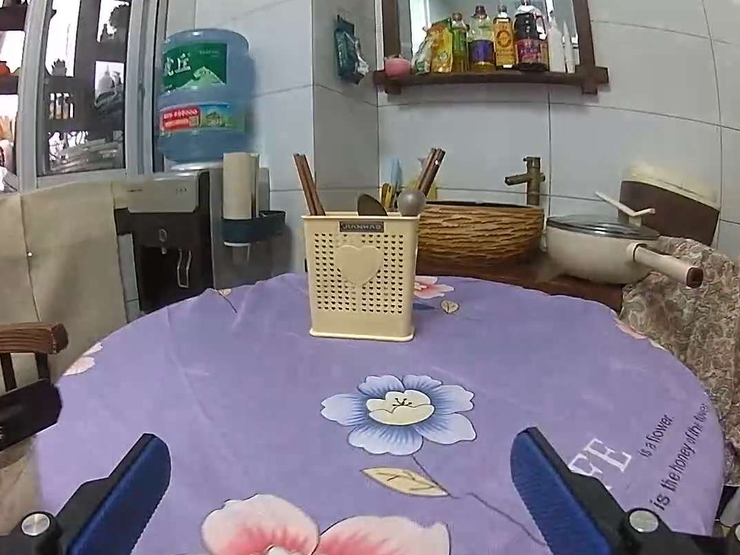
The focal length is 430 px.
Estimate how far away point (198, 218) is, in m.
0.984
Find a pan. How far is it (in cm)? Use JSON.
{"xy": [598, 249], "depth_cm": 74.8}
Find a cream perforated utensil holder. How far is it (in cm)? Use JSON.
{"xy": [360, 259], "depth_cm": 50.5}
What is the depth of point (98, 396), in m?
0.382
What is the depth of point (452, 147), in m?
1.290
